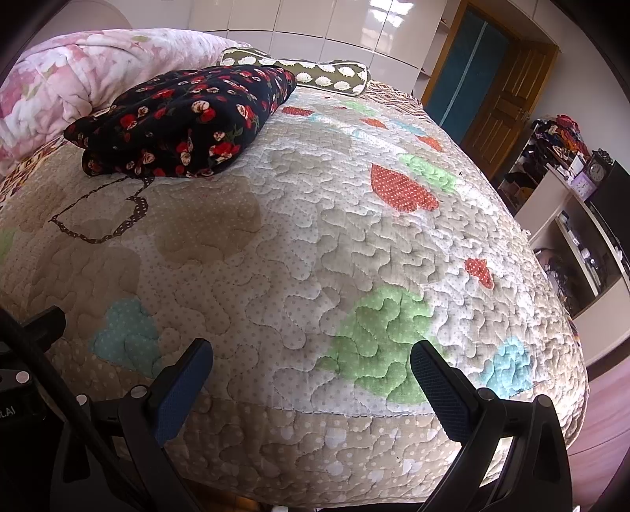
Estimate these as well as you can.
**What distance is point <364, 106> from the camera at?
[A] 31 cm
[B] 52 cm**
B

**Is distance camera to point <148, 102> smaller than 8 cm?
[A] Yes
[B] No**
B

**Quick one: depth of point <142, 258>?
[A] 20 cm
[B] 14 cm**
B

